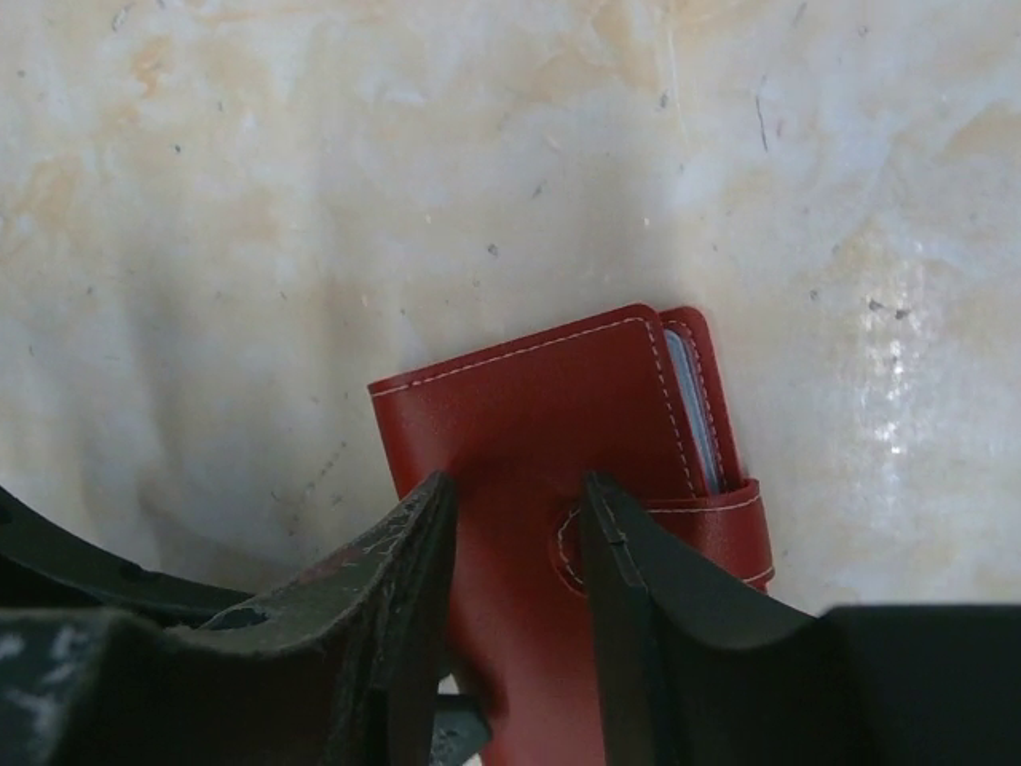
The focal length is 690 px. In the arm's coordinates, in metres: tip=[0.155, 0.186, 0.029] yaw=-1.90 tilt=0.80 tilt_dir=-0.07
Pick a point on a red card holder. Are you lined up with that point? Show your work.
Red card holder: at (587, 398)
Going straight down, the gripper lands at: (526, 478)
Error right in the picture ~ 0.013 m
Error up in the picture ~ 0.018 m
Picture right, in the arm's axes = (cos(yaw), sin(yaw)) = (cos(-1.90), sin(-1.90)) = (-0.323, -0.946)
Picture up, in the arm's axes = (-sin(yaw), cos(yaw)) = (0.946, -0.323)
Move = error right * picture right + error up * picture up = 0.013 * (-0.323, -0.946) + 0.018 * (0.946, -0.323) = (0.013, -0.018) m
Target = tip + move = (0.155, 0.186) + (0.013, -0.018) = (0.168, 0.168) m
Length of the move = sqrt(0.013**2 + (-0.018)**2) = 0.022 m
Lined up (within 0.02 m)? 0.022 >= 0.02, so no
